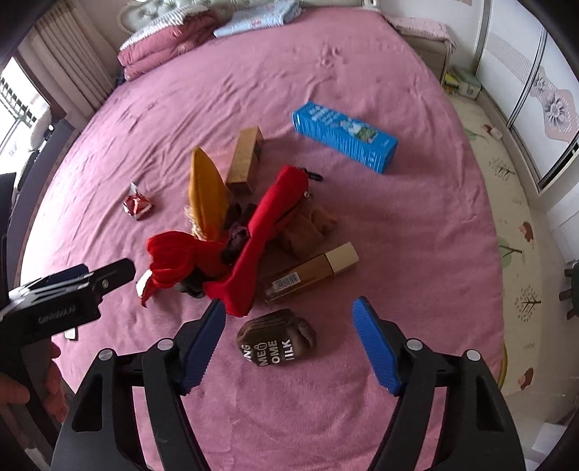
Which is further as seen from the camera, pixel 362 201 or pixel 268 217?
pixel 362 201

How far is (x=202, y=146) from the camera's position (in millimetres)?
413

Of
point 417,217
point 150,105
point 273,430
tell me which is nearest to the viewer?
point 273,430

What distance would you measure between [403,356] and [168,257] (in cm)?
21.7

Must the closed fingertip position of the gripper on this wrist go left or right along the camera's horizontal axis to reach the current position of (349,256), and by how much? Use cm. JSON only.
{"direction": "right", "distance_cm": 7.1}

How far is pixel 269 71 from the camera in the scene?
1.630 feet

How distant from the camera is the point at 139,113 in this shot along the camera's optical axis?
0.601 meters

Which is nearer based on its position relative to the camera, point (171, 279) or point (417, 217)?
point (171, 279)

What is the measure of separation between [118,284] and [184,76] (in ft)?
3.045

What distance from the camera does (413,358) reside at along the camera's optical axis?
0.217 feet

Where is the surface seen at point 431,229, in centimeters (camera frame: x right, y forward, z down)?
(20.5, 26.8, -2.0)

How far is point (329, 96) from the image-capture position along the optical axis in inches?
15.68

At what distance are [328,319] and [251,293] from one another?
0.098 meters

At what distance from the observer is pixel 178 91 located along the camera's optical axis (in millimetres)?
583

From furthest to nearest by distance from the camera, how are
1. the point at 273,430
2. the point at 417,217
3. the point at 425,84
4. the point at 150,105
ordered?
the point at 150,105 > the point at 425,84 > the point at 417,217 > the point at 273,430

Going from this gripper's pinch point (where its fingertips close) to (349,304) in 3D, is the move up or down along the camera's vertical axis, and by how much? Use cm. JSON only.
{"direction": "down", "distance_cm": 3.7}

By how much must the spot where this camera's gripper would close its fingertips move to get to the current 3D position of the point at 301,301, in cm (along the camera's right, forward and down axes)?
(1.6, 13.7, 3.4)

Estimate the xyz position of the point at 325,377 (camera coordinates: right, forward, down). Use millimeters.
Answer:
(44, 226, 158)

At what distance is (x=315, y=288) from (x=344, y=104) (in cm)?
36.9

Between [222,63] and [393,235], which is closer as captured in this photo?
[393,235]

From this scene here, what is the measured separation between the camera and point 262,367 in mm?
242

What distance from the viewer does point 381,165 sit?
0.294 meters

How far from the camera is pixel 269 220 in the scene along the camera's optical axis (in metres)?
0.228

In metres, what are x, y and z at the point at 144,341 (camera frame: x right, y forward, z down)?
(-0.235, 0.284, 0.161)

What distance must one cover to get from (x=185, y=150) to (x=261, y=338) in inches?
16.33

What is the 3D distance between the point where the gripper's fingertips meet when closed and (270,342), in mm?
136

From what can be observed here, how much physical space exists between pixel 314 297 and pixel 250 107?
1.391 ft
